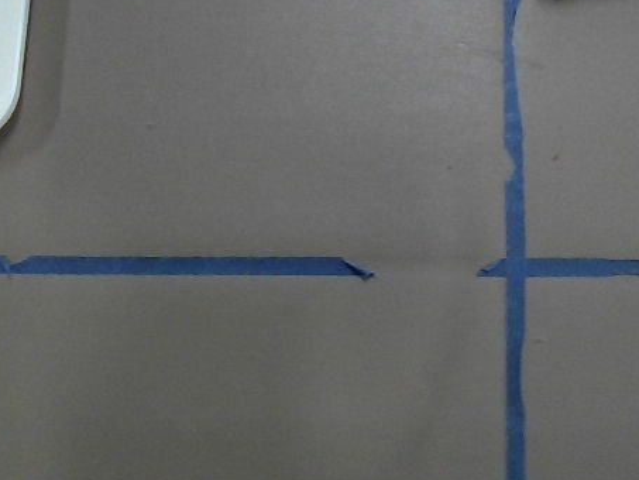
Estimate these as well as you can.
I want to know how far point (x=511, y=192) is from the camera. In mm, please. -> Somewhere near 344 mm.
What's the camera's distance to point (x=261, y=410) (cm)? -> Somewhere near 33.6 cm.
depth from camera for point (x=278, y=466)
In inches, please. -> The depth is 13.1 in.
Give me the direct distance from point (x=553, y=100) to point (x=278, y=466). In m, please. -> About 0.239 m.
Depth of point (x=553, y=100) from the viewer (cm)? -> It's 34.9 cm away.
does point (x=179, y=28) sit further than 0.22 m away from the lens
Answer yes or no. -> yes
